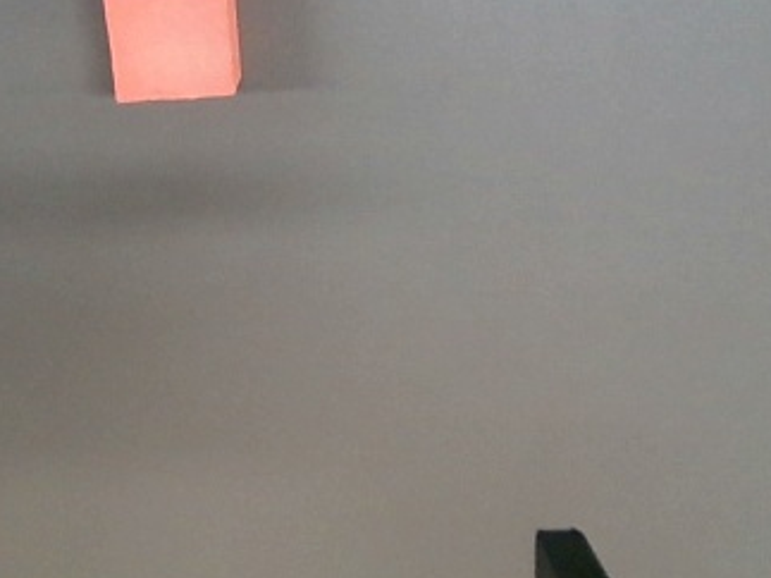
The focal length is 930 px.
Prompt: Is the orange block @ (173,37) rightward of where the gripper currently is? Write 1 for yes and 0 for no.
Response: 0

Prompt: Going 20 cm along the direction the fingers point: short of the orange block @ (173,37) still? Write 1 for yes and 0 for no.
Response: 1

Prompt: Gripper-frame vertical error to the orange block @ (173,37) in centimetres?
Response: up by 11.1 cm

